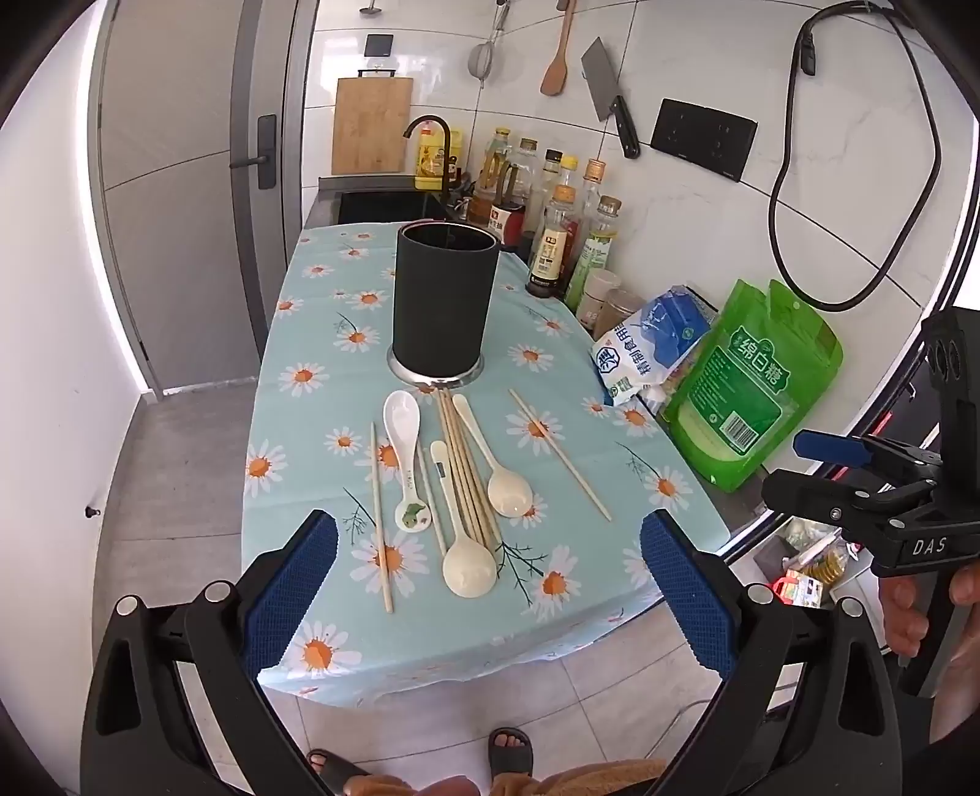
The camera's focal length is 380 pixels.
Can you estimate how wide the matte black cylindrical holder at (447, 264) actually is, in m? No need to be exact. Best guess: 0.10 m.
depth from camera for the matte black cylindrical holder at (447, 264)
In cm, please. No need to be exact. 33 cm or so.
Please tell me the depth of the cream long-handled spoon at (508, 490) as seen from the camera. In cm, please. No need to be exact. That's 33 cm.
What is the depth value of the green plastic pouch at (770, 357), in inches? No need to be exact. The green plastic pouch at (770, 357) sits about 12 in away.
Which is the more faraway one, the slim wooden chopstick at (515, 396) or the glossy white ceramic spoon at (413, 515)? The slim wooden chopstick.
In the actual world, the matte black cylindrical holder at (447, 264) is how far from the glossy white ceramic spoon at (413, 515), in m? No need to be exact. About 0.23 m apart.
